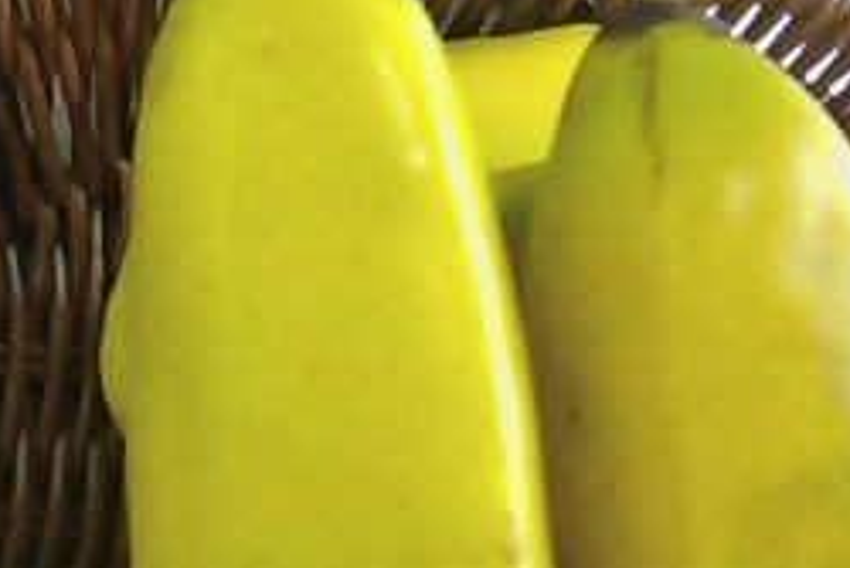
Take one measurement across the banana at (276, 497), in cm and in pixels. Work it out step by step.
Real size ≈ 3.6 cm
Opposite edges: (130, 511), (539, 472)
Size in the image = √((539 − 130)² + (511 − 472)²) = 411 px
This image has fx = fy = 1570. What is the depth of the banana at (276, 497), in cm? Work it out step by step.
Distance = focal length × real size / size in the image = 1570 × 3.6 / 411 = 13.8 cm
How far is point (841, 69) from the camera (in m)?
0.237
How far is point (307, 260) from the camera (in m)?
0.133
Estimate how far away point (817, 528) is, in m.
0.144
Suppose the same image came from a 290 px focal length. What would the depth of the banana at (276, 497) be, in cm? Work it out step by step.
Distance = focal length × real size / size in the image = 290 × 3.6 / 411 = 2.5 cm
